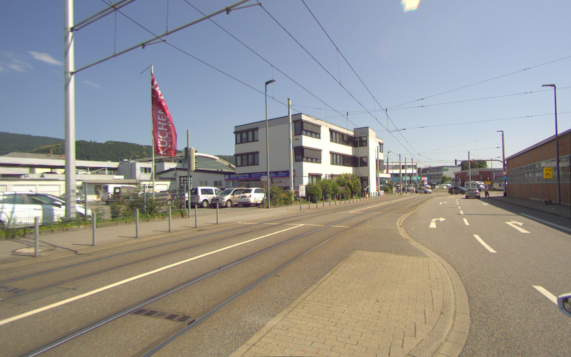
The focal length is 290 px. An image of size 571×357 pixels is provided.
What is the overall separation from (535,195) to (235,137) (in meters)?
38.3

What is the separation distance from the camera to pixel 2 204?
32.3 ft

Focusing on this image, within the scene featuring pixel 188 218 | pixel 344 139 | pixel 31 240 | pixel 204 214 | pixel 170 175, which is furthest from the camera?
pixel 170 175

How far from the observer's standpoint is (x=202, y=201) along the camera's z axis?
2559 centimetres

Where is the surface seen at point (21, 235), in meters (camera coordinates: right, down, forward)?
(-8.24, 1.64, 9.07)

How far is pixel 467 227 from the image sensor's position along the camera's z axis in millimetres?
10979

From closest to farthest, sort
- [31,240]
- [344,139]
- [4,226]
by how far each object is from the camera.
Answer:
[31,240], [4,226], [344,139]

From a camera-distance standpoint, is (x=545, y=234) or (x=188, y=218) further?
(x=188, y=218)

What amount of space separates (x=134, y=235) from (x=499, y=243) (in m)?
10.9

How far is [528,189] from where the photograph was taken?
32.4 m

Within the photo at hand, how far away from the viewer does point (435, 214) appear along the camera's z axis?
16.2 metres

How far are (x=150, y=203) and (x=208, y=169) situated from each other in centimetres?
3732

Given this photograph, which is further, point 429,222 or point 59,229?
point 429,222

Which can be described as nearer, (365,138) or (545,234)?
(545,234)

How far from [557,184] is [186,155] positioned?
1122 inches

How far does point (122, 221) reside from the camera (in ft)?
40.0

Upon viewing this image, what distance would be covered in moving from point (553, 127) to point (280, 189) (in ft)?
72.5

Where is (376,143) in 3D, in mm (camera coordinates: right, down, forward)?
(18507, -7454, 60716)

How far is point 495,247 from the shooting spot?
294 inches

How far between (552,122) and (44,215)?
32807 millimetres

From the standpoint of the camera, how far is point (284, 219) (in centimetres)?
1418

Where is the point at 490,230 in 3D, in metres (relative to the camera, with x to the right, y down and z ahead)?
(7.12, 1.69, 10.28)

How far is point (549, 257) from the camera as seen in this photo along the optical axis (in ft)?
21.2
